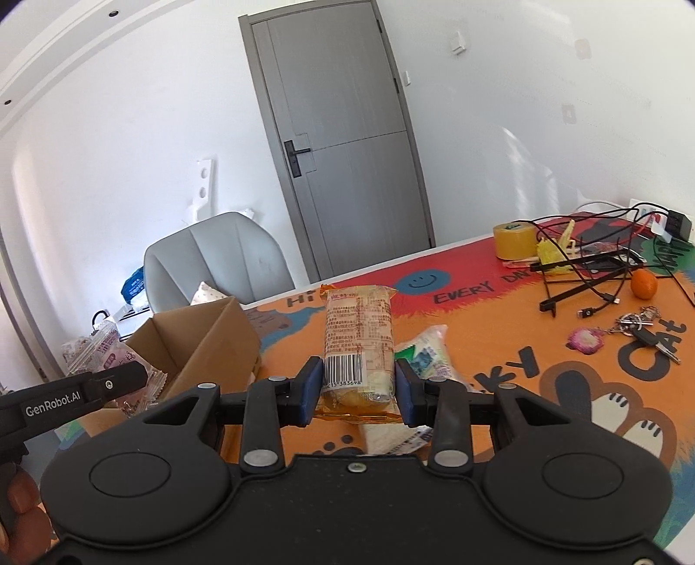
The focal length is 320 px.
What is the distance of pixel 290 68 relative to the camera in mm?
1609

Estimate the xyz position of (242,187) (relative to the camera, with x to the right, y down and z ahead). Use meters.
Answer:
(-0.700, -0.604, 1.832)

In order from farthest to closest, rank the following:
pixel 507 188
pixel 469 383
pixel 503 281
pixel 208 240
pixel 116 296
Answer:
pixel 116 296 → pixel 507 188 → pixel 208 240 → pixel 503 281 → pixel 469 383

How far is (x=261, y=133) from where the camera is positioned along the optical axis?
173.4 centimetres

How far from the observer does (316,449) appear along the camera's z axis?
10.58 inches

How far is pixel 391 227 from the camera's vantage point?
2089 millimetres

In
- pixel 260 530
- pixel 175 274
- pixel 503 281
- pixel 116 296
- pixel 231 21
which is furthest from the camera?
pixel 116 296

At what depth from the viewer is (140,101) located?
1487 millimetres

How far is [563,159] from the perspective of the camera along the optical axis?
0.743 metres

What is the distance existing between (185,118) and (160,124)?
0.175 m

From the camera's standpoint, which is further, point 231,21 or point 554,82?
point 231,21

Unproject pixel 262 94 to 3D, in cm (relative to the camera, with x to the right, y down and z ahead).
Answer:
(-56.6, -115.4, 164.3)

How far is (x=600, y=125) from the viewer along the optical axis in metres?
0.553

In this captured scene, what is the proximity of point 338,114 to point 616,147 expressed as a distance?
5.256ft

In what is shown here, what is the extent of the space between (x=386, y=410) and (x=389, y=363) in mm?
20

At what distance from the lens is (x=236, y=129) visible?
169.6 centimetres

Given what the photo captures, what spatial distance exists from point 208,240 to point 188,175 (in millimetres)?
1070

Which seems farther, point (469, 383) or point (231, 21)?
point (231, 21)

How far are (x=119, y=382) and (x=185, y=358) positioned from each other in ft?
0.966

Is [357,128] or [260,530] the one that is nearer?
[260,530]

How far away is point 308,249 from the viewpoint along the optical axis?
2039 millimetres

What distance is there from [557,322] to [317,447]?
30.4 centimetres

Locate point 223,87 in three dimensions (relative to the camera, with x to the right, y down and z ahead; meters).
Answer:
(-0.808, -1.214, 1.580)
